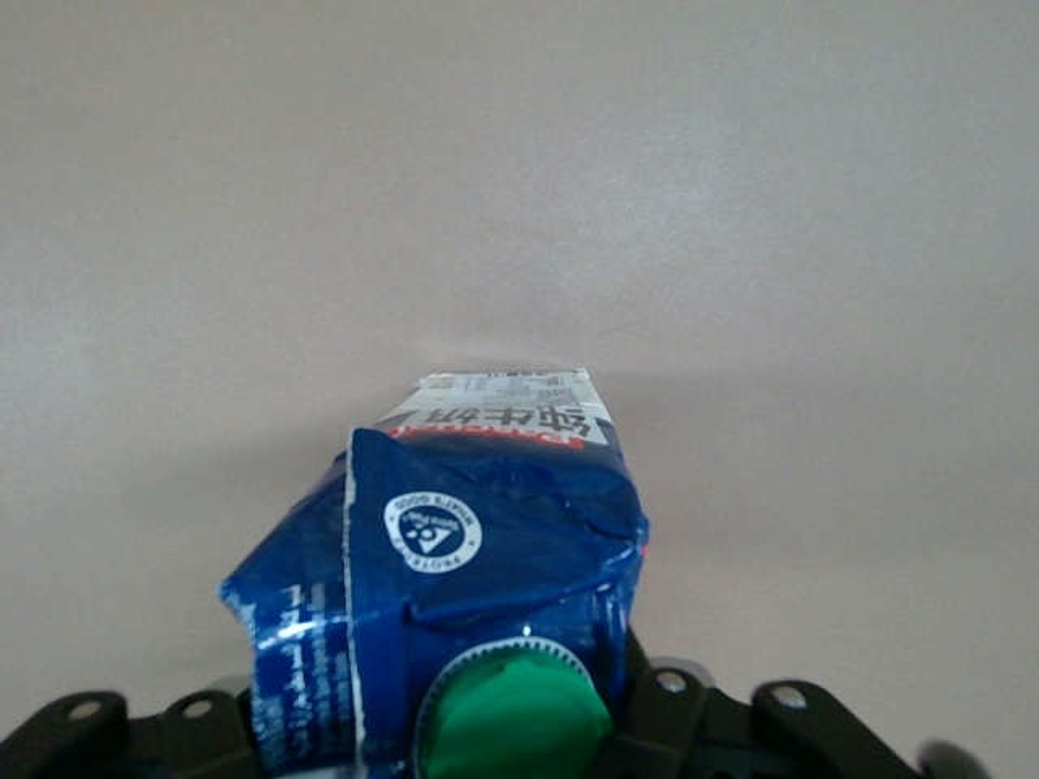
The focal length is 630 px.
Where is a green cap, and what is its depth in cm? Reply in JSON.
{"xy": [517, 714], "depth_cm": 9.7}
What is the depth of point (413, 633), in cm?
10.1
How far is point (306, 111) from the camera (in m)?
0.275
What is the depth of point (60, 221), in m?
0.285
